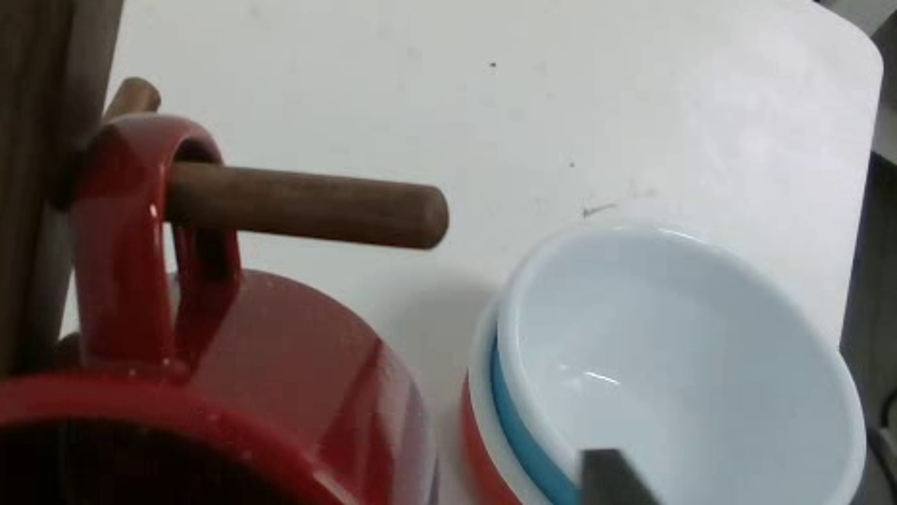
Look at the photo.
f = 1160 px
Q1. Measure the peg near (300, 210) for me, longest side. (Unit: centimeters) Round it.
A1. 4 cm

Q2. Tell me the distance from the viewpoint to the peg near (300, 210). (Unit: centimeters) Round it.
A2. 17 cm

